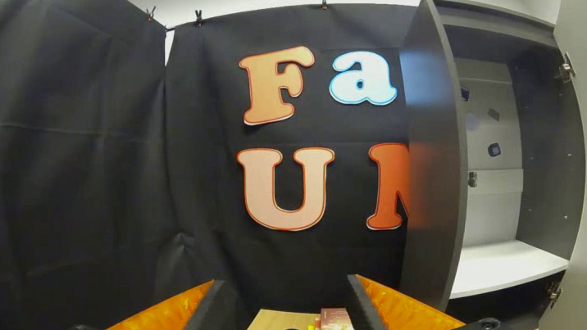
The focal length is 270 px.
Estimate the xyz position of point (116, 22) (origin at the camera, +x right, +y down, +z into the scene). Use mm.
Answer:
(-586, -545, 605)

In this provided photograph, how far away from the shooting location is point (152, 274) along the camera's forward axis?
72.7cm

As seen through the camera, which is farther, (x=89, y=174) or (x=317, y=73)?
(x=317, y=73)

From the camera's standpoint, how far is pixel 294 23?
91.8 cm

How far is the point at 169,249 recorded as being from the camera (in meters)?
0.823

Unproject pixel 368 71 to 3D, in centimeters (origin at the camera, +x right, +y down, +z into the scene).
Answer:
(26.7, -37.2, 84.6)

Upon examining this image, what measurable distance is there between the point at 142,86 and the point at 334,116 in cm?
68.4

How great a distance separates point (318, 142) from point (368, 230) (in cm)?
36.9

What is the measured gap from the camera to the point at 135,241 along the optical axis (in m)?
0.688

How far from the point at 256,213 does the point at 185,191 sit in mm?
276

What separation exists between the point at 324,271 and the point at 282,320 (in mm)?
256

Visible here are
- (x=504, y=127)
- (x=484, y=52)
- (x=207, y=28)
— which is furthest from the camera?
(x=207, y=28)

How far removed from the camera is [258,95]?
0.911 m

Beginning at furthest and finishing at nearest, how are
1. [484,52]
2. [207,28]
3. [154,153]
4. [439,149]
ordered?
[207,28]
[154,153]
[484,52]
[439,149]

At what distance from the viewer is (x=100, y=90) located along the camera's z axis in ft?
1.928

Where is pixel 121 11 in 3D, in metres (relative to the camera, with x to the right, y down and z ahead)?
(-0.589, -0.607, 0.614)

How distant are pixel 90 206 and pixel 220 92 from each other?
0.651 metres

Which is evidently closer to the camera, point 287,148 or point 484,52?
point 484,52

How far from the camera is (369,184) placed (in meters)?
0.815

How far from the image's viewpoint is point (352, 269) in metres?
0.821

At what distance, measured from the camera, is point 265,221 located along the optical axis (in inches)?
35.32

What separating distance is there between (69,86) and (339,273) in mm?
1063
